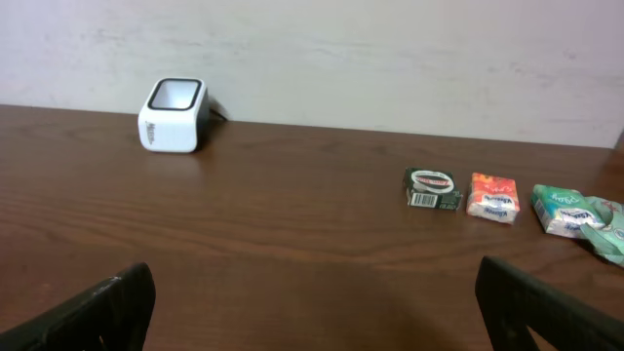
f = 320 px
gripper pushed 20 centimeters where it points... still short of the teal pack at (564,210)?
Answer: Yes.
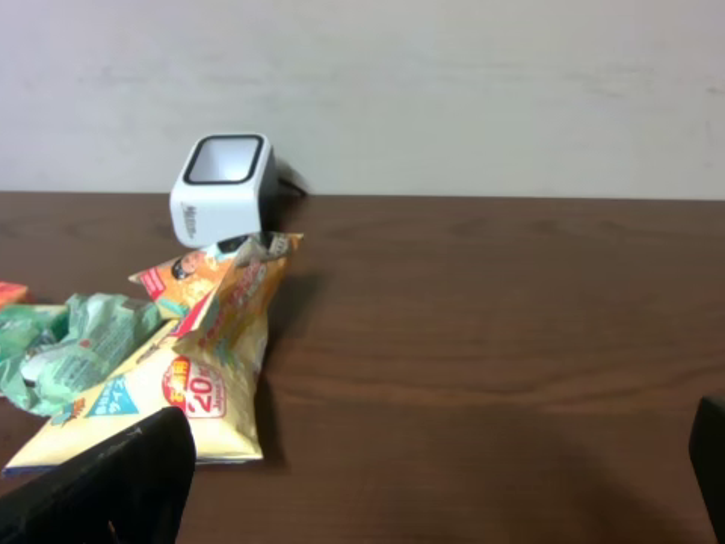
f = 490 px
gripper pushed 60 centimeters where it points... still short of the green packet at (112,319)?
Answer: No.
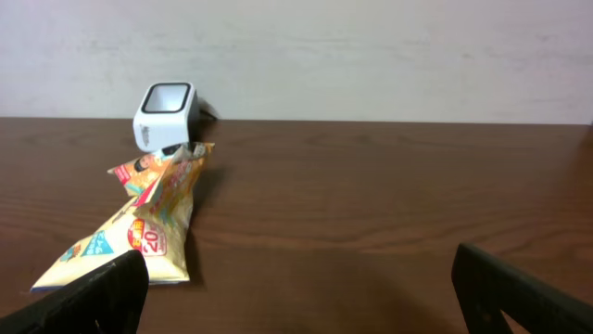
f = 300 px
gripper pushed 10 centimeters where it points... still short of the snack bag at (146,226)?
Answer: Yes.
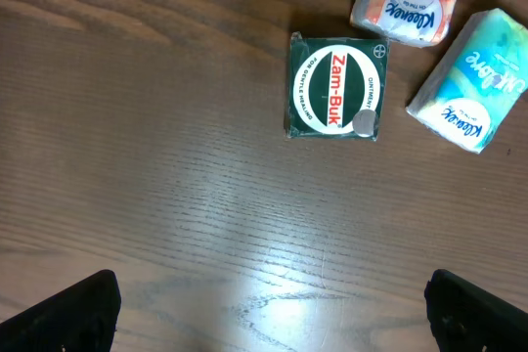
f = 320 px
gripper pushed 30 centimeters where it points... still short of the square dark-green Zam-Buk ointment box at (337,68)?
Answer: No.
